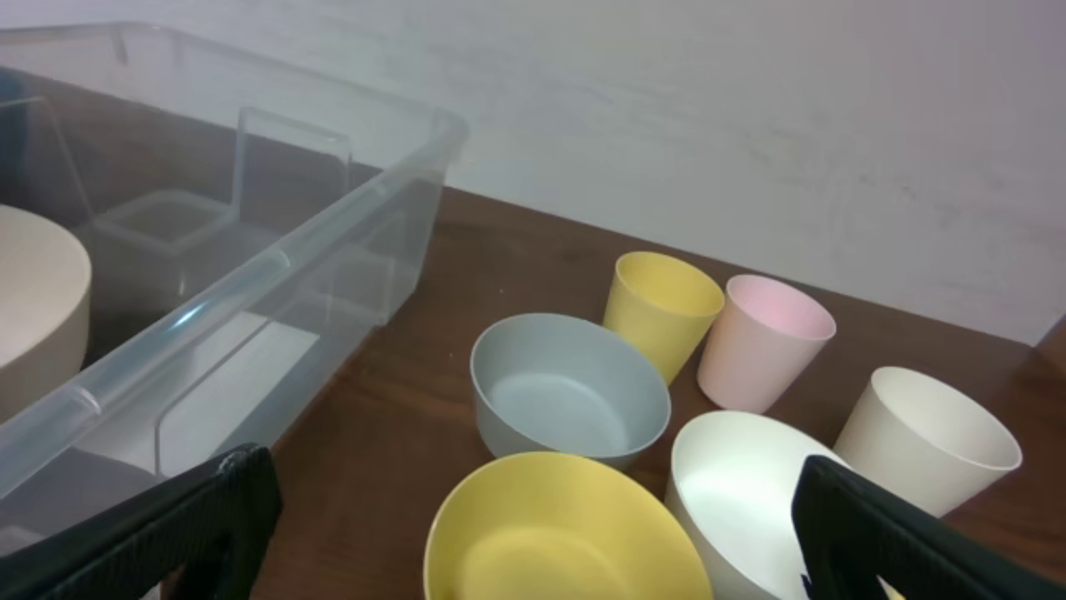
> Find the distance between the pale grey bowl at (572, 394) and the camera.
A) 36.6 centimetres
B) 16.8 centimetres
A)
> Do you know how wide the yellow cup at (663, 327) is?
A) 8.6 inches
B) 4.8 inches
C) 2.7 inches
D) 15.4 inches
C)
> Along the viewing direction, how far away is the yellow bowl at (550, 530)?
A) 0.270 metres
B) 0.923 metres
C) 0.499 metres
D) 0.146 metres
A)
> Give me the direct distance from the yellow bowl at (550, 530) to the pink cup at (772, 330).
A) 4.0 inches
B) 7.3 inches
B)
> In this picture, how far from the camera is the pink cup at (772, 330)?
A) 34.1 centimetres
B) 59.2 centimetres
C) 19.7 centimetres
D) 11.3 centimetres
A)
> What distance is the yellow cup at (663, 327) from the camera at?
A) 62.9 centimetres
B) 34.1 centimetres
B)
